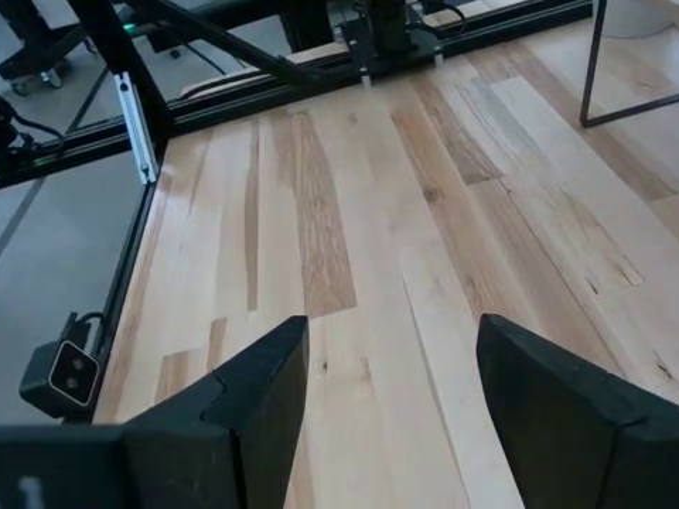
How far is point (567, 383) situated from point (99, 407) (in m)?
0.417

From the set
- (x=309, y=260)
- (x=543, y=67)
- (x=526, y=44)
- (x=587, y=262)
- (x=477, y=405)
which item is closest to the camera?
(x=477, y=405)

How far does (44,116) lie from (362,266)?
4.063 metres

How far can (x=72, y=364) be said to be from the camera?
0.380 metres

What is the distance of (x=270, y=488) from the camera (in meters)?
0.075

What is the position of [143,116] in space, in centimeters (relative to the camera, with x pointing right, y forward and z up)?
(-27.8, 65.8, 19.6)

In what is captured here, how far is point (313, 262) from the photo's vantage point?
44.7 centimetres

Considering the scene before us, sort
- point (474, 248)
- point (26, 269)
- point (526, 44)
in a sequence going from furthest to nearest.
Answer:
1. point (26, 269)
2. point (526, 44)
3. point (474, 248)

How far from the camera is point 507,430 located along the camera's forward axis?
0.089 m

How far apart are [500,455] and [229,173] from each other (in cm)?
46.3

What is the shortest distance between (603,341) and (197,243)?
403 mm

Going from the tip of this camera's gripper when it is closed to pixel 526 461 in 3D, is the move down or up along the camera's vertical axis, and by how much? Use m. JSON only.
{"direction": "down", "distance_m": 0.018}

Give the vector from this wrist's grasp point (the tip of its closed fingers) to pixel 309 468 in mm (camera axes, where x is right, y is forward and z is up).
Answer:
(-34, 202, -126)

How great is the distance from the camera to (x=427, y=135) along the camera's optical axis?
54.7 centimetres

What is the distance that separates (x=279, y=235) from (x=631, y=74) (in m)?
0.450

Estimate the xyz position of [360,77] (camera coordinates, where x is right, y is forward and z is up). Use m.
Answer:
(0.031, 0.677, 0.261)

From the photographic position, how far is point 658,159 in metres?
0.423

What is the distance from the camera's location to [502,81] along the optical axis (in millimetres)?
588

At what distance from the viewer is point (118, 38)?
0.624 meters

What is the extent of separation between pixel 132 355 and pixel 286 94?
44.5 centimetres

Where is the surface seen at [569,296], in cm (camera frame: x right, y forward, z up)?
(17.7, 34.9, -3.2)

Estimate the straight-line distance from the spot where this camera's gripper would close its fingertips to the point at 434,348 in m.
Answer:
0.253

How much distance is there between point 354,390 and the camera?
342 millimetres

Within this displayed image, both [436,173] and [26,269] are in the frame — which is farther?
[26,269]

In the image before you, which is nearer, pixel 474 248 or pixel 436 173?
pixel 474 248

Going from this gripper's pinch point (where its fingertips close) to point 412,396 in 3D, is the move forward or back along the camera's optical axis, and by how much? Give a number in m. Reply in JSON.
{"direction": "forward", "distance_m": 0.219}
